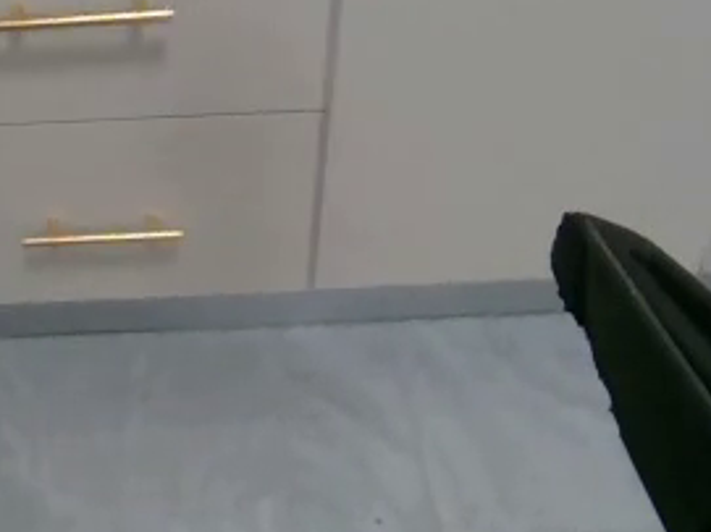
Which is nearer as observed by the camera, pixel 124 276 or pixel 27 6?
pixel 27 6

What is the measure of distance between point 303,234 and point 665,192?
35.7 cm

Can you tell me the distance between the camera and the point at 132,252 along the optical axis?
839 mm

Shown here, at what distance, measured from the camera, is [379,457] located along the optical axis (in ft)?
2.85

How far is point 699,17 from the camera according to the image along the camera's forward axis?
764 mm

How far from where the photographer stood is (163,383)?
0.90 metres

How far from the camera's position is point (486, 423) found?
912mm

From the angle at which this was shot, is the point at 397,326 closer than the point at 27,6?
No

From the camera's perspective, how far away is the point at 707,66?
2.642 ft

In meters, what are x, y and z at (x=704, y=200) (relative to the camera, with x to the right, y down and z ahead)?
(0.336, -0.066, 0.931)

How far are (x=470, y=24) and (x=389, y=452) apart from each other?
0.42 m

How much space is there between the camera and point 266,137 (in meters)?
0.76

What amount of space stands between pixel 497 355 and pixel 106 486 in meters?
0.45

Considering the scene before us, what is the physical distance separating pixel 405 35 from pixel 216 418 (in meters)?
0.42

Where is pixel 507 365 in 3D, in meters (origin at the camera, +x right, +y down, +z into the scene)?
(0.156, 0.108, 0.973)

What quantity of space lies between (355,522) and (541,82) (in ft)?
1.41

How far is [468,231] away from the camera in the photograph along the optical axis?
0.90 meters

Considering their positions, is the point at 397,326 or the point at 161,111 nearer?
the point at 161,111

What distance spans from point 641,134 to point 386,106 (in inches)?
9.73

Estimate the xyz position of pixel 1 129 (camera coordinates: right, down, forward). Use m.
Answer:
(-0.310, -0.120, 0.701)

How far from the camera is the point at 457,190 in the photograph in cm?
85.2
